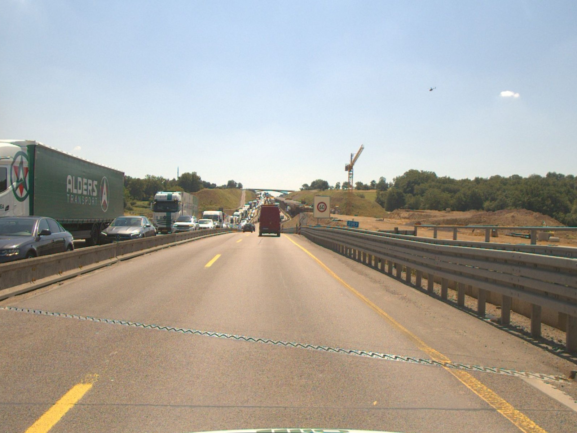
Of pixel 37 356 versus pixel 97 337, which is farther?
pixel 97 337

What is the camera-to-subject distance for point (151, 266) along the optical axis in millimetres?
17142

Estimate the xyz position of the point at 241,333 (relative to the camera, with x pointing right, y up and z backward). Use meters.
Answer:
(-0.63, -1.49, -7.78)

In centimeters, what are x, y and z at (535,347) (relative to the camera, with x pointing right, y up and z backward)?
(304, -154, -728)

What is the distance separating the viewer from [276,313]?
9.35 m

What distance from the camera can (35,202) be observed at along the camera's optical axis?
68.4 ft

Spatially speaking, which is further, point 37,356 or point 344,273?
point 344,273

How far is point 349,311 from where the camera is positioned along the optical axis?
9730 millimetres

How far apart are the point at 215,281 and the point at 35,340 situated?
689 cm

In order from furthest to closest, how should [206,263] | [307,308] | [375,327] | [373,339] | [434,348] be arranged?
[206,263], [307,308], [375,327], [373,339], [434,348]

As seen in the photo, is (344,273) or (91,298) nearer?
(91,298)

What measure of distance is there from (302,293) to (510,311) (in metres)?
4.17

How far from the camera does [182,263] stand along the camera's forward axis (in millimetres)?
18275

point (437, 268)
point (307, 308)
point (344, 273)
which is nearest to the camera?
point (307, 308)

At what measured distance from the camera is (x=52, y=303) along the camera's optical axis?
32.8 feet

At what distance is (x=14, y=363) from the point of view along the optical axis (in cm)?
588

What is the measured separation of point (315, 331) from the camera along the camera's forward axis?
795 centimetres

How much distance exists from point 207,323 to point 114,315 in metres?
1.55

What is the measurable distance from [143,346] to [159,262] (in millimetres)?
12132

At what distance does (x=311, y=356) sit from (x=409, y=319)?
3237mm

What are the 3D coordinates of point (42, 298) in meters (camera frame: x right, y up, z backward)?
(-4.45, -1.41, -10.43)

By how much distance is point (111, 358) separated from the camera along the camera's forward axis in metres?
6.22

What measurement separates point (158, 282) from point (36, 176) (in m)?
10.2
